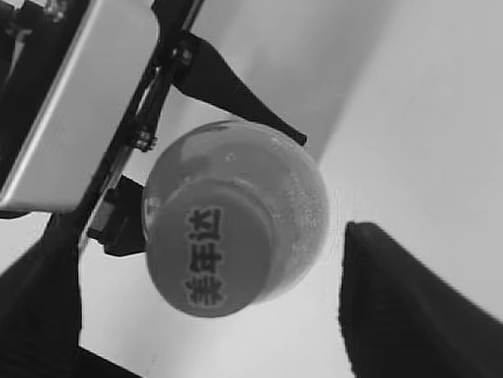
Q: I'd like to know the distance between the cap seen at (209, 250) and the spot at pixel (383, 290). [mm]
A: 43 mm
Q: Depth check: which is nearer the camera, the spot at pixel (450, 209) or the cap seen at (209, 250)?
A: The cap seen at (209, 250)
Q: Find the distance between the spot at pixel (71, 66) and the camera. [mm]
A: 154 mm
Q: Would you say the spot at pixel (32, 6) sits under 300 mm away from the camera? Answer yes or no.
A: Yes
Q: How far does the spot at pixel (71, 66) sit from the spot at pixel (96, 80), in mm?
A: 8 mm
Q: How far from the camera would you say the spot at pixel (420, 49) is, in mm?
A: 340 mm
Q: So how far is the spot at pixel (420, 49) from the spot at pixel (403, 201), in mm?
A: 91 mm
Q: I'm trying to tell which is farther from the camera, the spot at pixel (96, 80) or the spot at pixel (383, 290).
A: The spot at pixel (96, 80)
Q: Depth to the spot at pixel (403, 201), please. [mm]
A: 353 mm
